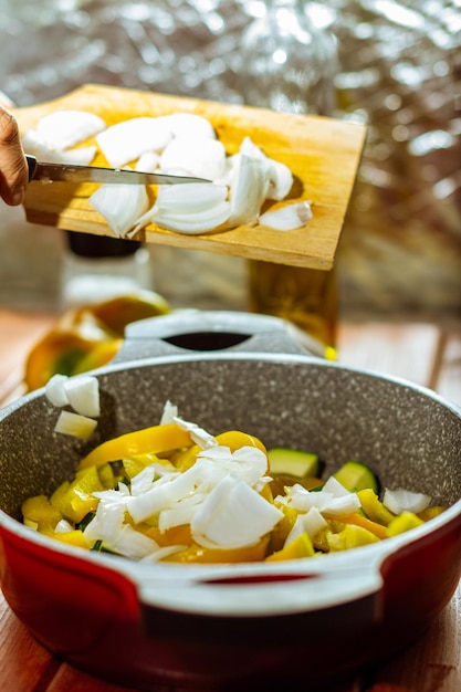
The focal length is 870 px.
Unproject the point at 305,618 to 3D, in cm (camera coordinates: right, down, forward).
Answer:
(4, 15, 49)

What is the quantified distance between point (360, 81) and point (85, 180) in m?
0.83

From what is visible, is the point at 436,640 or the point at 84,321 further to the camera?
the point at 84,321

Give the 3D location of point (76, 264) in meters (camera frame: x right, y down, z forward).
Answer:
(-0.24, -0.13, 1.38)

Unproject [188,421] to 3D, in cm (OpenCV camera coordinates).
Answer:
(-4, 8, 93)

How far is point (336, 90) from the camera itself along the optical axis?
1569mm

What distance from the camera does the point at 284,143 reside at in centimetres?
104

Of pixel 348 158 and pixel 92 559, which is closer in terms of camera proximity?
pixel 92 559

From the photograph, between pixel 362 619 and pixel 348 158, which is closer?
pixel 362 619

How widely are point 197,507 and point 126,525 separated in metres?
0.06

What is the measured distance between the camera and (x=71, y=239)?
133cm

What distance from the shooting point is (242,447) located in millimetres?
757

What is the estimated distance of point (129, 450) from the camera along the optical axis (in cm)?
80

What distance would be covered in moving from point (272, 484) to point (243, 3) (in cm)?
105

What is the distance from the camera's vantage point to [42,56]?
1643mm

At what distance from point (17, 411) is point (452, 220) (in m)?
1.05

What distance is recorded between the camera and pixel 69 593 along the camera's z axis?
0.55 meters

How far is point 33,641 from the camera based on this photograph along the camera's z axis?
0.69 metres

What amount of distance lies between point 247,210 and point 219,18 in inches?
31.4

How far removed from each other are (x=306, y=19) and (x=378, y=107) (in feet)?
0.97

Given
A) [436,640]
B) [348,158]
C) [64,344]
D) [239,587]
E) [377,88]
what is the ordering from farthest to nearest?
1. [377,88]
2. [64,344]
3. [348,158]
4. [436,640]
5. [239,587]

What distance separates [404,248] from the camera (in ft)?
5.40

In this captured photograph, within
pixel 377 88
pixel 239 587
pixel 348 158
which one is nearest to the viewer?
pixel 239 587
